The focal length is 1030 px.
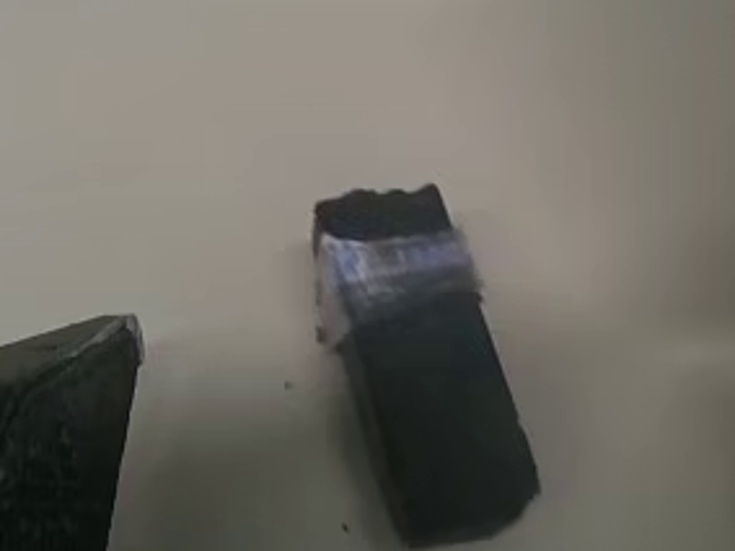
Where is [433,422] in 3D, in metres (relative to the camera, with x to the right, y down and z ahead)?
(0.007, 0.016, 0.108)

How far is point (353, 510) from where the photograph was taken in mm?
115

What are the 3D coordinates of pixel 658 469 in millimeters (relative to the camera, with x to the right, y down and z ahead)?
(34, 23, 119)

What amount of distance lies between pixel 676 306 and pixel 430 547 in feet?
0.15

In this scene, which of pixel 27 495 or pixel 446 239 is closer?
pixel 27 495

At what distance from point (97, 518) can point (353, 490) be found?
1.33 inches

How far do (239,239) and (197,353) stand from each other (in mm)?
17

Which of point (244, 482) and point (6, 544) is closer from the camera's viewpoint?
point (6, 544)

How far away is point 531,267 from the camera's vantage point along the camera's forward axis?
13.2cm

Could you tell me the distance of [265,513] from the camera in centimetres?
11.4

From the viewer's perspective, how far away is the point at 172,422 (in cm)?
11.9

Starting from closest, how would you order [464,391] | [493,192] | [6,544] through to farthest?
[6,544]
[464,391]
[493,192]

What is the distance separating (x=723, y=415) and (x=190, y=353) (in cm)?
6.5

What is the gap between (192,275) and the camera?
0.13m

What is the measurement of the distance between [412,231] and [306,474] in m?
0.03

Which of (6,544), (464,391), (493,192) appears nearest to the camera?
(6,544)

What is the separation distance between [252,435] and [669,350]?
5.2cm

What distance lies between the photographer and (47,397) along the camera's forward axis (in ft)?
0.26

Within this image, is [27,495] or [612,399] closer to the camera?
[27,495]

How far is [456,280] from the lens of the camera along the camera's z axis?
11.4 centimetres

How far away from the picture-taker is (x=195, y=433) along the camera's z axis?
4.67 inches

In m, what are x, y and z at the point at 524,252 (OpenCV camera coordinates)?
(0.020, -0.003, 0.133)

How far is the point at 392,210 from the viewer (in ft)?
0.39
